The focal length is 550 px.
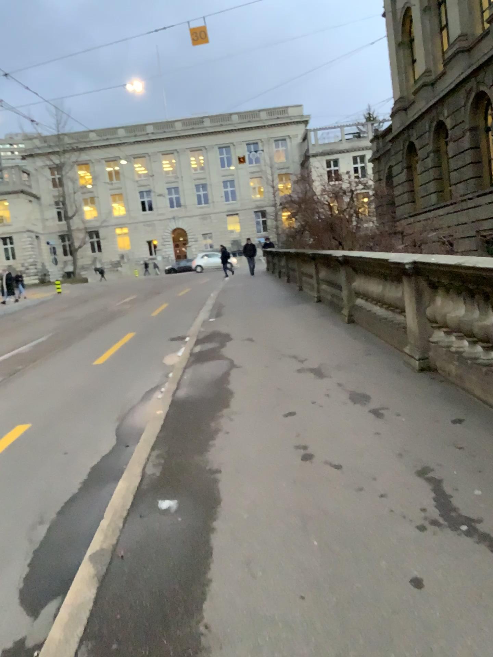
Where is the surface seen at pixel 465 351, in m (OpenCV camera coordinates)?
(1.77, 0.25, 4.44)

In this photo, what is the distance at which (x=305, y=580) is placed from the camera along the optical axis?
2.35 metres

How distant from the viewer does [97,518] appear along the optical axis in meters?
3.34

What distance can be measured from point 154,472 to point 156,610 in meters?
1.46

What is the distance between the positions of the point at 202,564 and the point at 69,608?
0.61 m

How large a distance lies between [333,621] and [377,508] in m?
0.83

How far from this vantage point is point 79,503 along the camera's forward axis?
362 centimetres

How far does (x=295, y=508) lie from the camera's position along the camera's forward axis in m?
2.96

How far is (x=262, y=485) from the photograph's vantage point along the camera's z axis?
3.29 meters

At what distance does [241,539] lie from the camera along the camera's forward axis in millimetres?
2738

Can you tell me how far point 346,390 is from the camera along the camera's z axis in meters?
4.87

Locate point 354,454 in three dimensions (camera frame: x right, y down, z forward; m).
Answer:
(0.70, 0.85, 3.51)

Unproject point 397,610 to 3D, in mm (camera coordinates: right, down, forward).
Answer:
(580, 1101, 2088)

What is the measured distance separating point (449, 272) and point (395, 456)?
6.43 feet

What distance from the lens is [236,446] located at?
13.0 ft

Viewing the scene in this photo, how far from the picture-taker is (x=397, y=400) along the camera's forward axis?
14.4 feet
